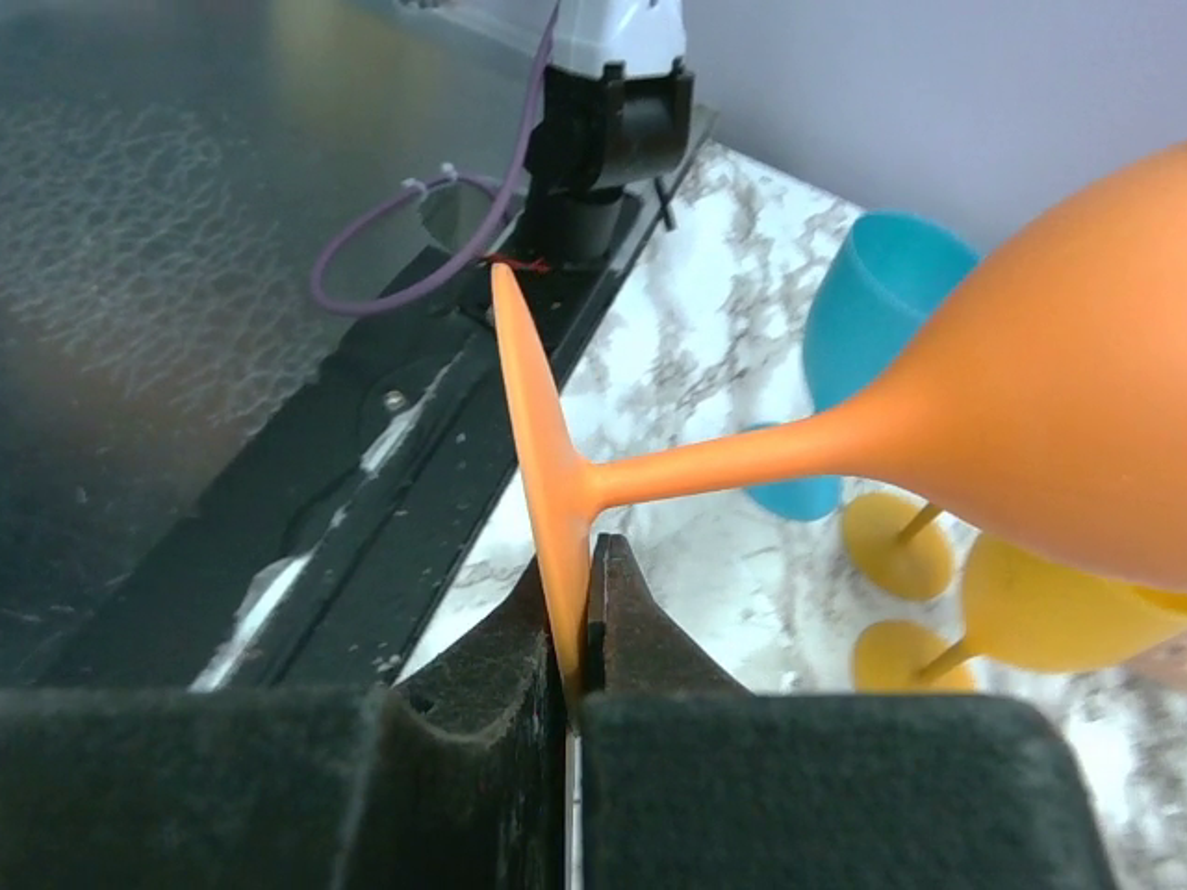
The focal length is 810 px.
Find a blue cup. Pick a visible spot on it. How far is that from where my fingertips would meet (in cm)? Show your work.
Where the fingertips would meet: pixel (593, 552), depth ≈ 14.9 cm
Blue cup: pixel (904, 260), depth ≈ 41.6 cm
Ahead = object depth - fingertip depth = 41.6 - 14.9 = 26.7 cm
Right of the fingertips ≈ 15.2 cm
Down from the fingertips ≈ -11.7 cm
Total distance = sqrt(ahead^2 + right^2 + down^2) = sqrt(26.7^2 + 15.2^2 + (-11.7)^2) = 32.9 cm
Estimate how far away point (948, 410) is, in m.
0.120
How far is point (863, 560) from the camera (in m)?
0.475
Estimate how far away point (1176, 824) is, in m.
0.426
